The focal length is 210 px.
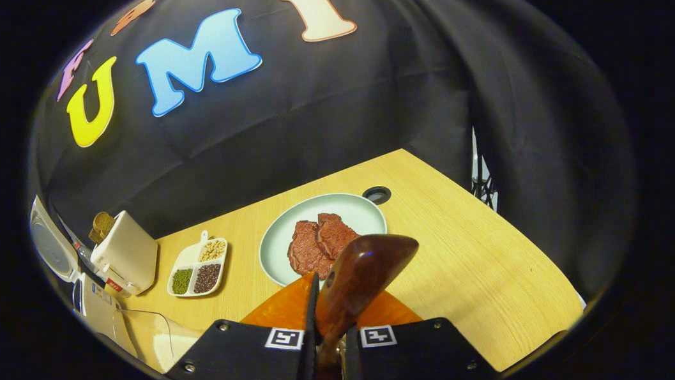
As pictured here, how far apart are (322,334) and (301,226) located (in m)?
0.255

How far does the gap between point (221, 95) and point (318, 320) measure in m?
0.580

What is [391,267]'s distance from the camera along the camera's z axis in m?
0.065

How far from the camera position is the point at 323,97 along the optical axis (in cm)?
50.0

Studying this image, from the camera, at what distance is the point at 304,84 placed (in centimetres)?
47.6

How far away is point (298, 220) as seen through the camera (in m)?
0.348

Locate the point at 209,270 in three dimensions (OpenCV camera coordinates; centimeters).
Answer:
(-22.3, 16.2, 28.8)

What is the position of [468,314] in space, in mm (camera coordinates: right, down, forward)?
(143, 151, 148)

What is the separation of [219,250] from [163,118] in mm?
453

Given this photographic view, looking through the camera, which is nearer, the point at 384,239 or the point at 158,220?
the point at 384,239

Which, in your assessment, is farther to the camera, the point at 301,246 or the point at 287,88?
the point at 287,88

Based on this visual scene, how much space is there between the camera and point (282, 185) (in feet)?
1.916

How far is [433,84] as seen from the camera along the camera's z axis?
0.498 meters

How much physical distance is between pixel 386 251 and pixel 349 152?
0.540 m

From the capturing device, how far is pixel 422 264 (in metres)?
0.228

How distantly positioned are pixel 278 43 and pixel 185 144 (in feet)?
1.344

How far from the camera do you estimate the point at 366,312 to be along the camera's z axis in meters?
0.086

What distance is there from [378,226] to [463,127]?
50.5 cm

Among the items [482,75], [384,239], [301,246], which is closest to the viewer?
[384,239]

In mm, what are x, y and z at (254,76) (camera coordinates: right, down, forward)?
(-214, -338, 435)

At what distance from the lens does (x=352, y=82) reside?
1.619 ft

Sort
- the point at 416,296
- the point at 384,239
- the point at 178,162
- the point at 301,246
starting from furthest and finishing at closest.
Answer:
the point at 178,162, the point at 301,246, the point at 416,296, the point at 384,239
